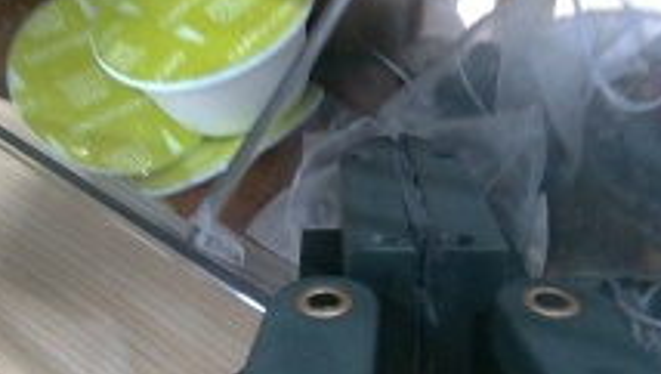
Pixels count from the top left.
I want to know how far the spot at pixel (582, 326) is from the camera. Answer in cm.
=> 6.7 centimetres.
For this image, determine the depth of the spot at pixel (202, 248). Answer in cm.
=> About 12.8 centimetres.
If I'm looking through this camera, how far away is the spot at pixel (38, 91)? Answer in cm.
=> About 16.0 centimetres.
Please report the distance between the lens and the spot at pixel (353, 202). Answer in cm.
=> Somewhere near 9.3 centimetres.
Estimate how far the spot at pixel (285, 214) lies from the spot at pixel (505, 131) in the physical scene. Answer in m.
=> ~0.045 metres
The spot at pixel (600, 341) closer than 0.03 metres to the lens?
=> no
